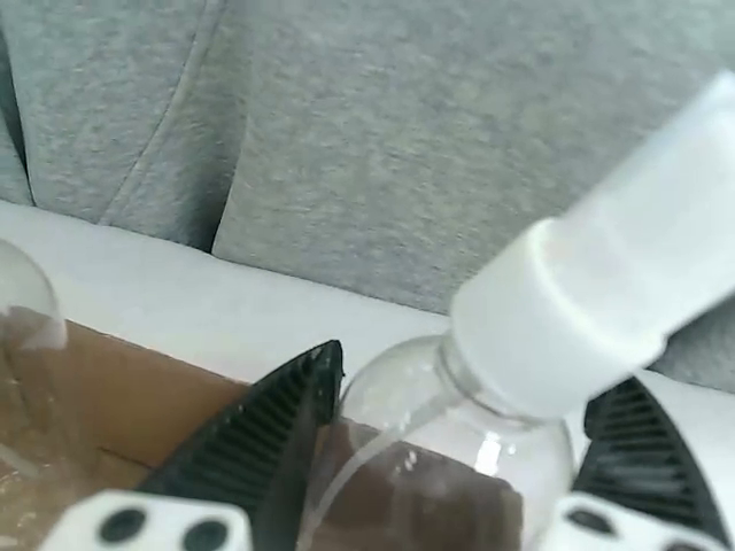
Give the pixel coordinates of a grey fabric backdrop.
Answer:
(379, 138)

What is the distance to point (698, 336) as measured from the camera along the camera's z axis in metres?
0.25

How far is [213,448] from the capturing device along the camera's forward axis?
0.294ft

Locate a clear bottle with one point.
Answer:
[459, 441]

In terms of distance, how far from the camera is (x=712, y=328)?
0.815ft
